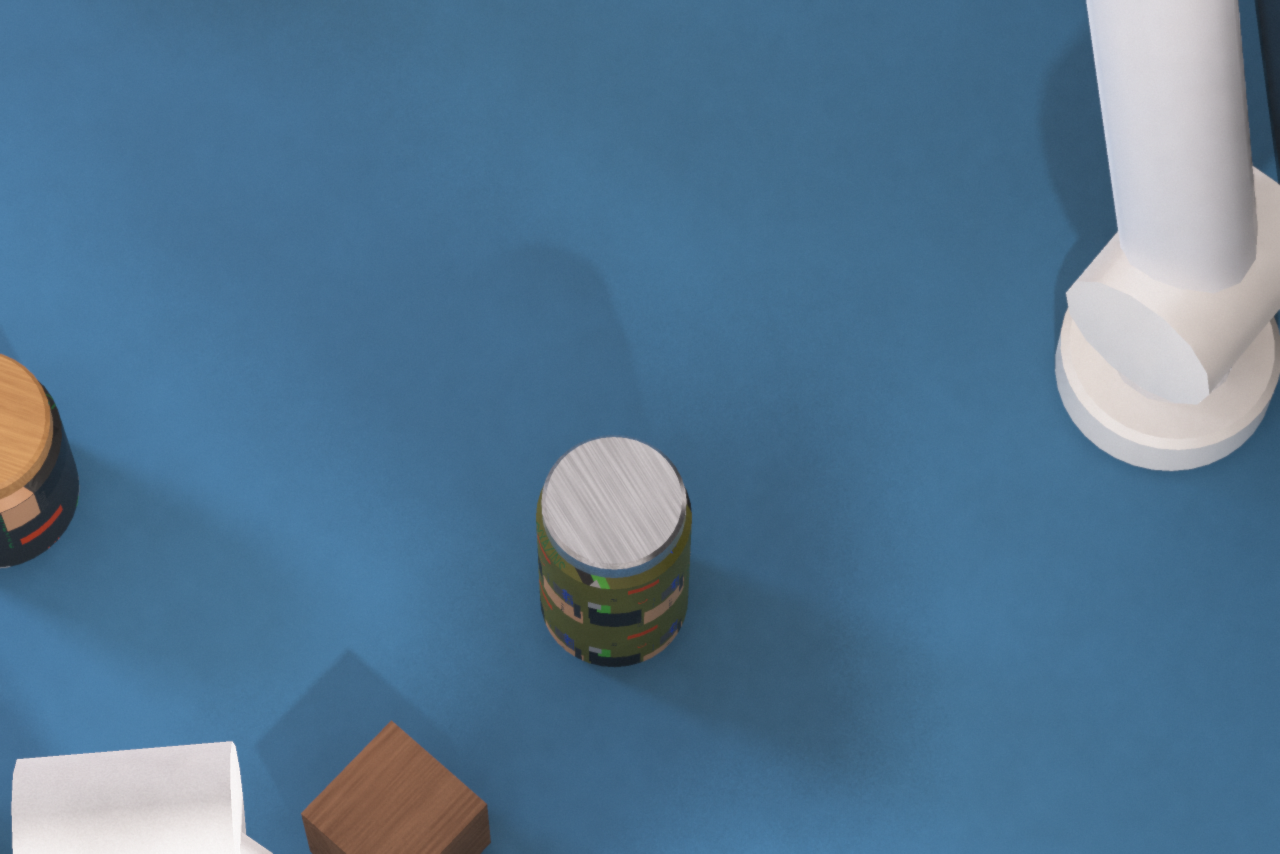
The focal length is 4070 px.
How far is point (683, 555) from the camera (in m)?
1.869
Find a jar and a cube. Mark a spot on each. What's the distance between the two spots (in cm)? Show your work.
Jar: pixel (614, 550), depth: about 184.0 cm
Cube: pixel (396, 805), depth: about 186.8 cm
Difference across the image: about 15.5 cm
Depth difference = 186.8 - 184.0 = 2.8 cm
Total distance = sqrt(difference across the image^2 + depth difference^2) = sqrt(15.5^2 + 2.8^2) = 15.8 cm
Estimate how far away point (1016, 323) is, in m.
2.030
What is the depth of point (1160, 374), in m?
1.910
